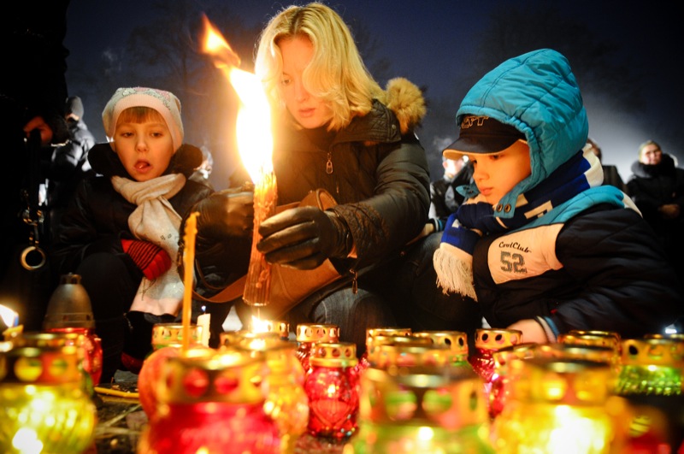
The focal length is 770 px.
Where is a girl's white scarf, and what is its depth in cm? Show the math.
Location: (157, 233)
Endpoints: (150, 180), (162, 314)
Span in the image = sqrt((162 - 150)^2 + (314 - 180)^2) = 135 px
True span: about 34.0 cm
Distance from the camera = focal length * true span / span in the image = 770 * 34.0 / 135 = 193.9 cm
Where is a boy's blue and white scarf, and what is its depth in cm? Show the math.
Location: (527, 215)
Endpoints: (434, 262), (602, 173)
Span in the image = sqrt((602 - 434)^2 + (262 - 173)^2) = 190 px
True span: about 38.4 cm
Distance from the camera = focal length * true span / span in the image = 770 * 38.4 / 190 = 155.6 cm
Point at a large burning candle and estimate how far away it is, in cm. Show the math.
Location: (250, 153)
Endpoints: (207, 20), (266, 304)
Span in the image = sqrt((266 - 207)^2 + (304 - 20)^2) = 290 px
True span: about 47.2 cm
Distance from the camera = focal length * true span / span in the image = 770 * 47.2 / 290 = 125.3 cm
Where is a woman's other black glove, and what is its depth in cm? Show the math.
Location: (303, 238)
Endpoints: (259, 241), (350, 235)
Span in the image = sqrt((350 - 259)^2 + (241 - 235)^2) = 91 px
True span: about 15.6 cm
Distance from the camera = focal length * true span / span in the image = 770 * 15.6 / 91 = 132.0 cm
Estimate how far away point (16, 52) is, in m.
1.968
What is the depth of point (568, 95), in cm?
152.4
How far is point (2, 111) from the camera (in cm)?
187.0
